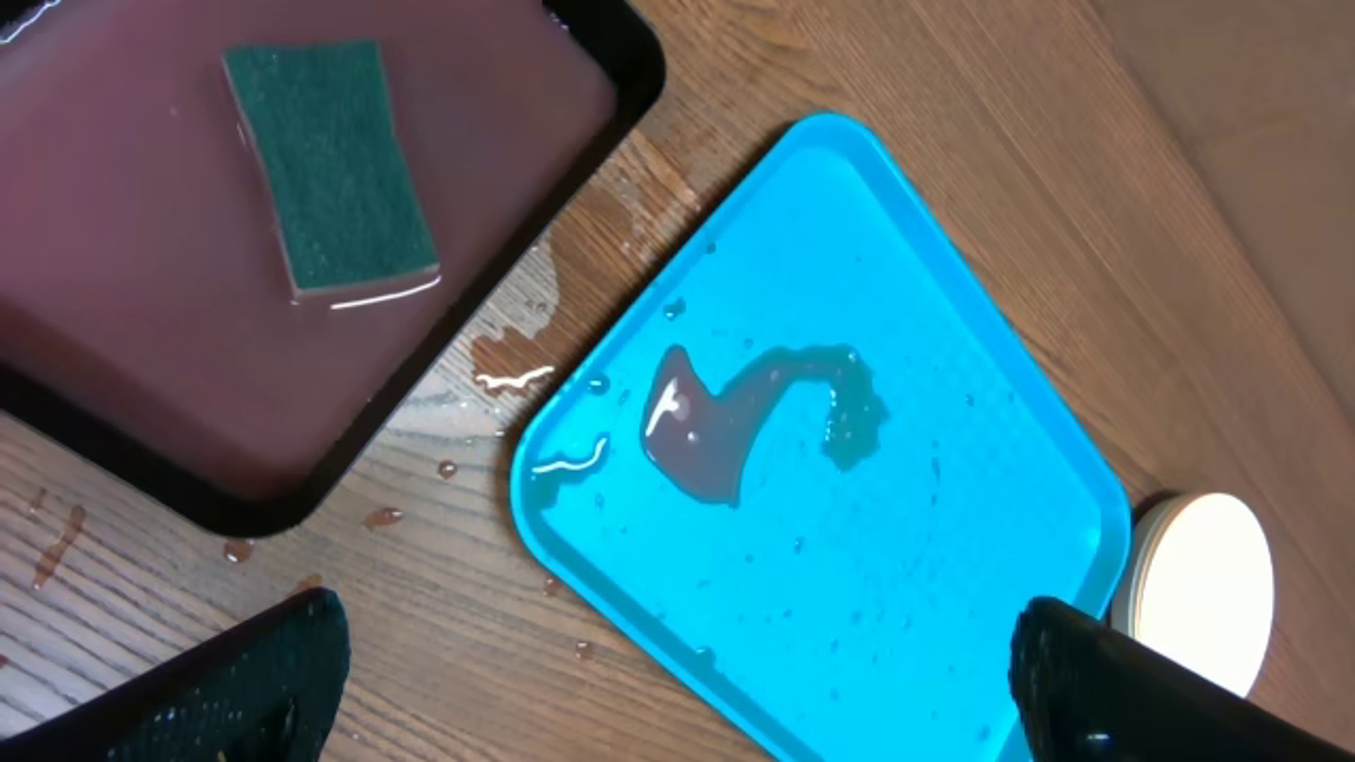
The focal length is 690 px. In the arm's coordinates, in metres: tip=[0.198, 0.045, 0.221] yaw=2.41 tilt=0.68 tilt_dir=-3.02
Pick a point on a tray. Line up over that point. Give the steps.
Tray: pixel (820, 589)
Spot straight below the gripper: (424, 473)
Error right in the image ≈ 0.216 m
Error up in the image ≈ -0.073 m
Image right, in the arm's axes = (cos(yaw), sin(yaw)) = (cos(2.41), sin(2.41)) = (-0.744, 0.668)
Image up, in the arm's axes = (-sin(yaw), cos(yaw)) = (-0.668, -0.744)
Move = error right × image right + error up × image up = 0.216 × (-0.744, 0.668) + (-0.073) × (-0.668, -0.744) = (-0.112, 0.199) m
New position = tip + move = (0.198, 0.045) + (-0.112, 0.199) = (0.086, 0.244) m
Length of the move = √((-0.112)² + 0.199²) = 0.228 m
Lined up before the move (within 0.02 m)? 0.228 ≥ 0.02, so no
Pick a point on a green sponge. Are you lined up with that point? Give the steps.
Green sponge: pixel (312, 98)
Spot straight below the gripper: (424, 473)
Error right in the image ≈ -0.048 m
Error up in the image ≈ 0.142 m
Image right, in the arm's axes = (cos(yaw), sin(yaw)) = (cos(2.41), sin(2.41)) = (-0.744, 0.668)
Image up, in the arm's axes = (-sin(yaw), cos(yaw)) = (-0.668, -0.744)
Move = error right × image right + error up × image up = -0.048 × (-0.744, 0.668) + 0.142 × (-0.668, -0.744) = (-0.059, -0.138) m
New position = tip + move = (0.198, 0.045) + (-0.059, -0.138) = (0.139, -0.093) m
Length of the move = √((-0.059)² + (-0.138)²) = 0.150 m
Lined up (within 0.02 m)? 0.150 ≥ 0.02, so no
